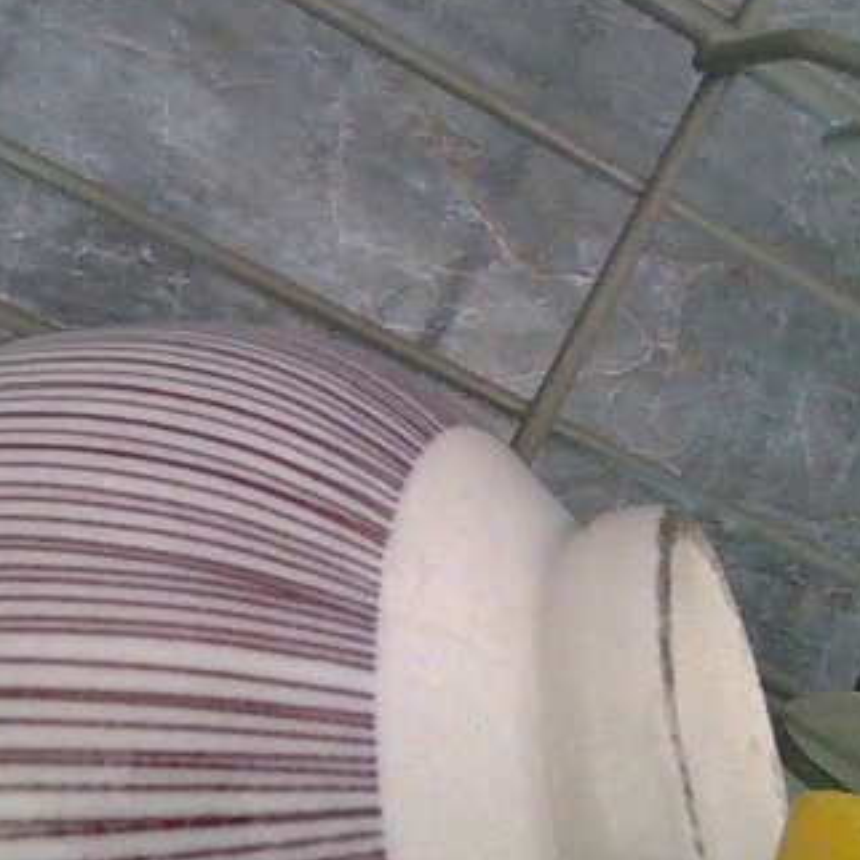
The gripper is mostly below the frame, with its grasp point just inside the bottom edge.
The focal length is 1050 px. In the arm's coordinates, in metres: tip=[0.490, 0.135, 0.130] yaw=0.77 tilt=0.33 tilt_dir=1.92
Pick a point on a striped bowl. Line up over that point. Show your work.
Striped bowl: at (62, 698)
Going straight down, the gripper lands at: (290, 840)
Offset right in the picture ≈ -0.019 m
Offset up in the picture ≈ 0.022 m
Picture right, in the arm's axes = (cos(yaw), sin(yaw)) = (cos(0.77), sin(0.77)) = (0.718, 0.696)
Picture up, in the arm's axes = (-sin(yaw), cos(yaw)) = (-0.696, 0.718)
Move = offset right × picture right + offset up × picture up = -0.019 × (0.718, 0.696) + 0.022 × (-0.696, 0.718) = (-0.029, 0.003) m
Goal = tip + move = (0.490, 0.135) + (-0.029, 0.003) = (0.461, 0.138) m
Distance to move = √((-0.029)² + 0.003²) = 0.029 m
Already lined up (within 0.02 m)? 0.029 ≥ 0.02, so no
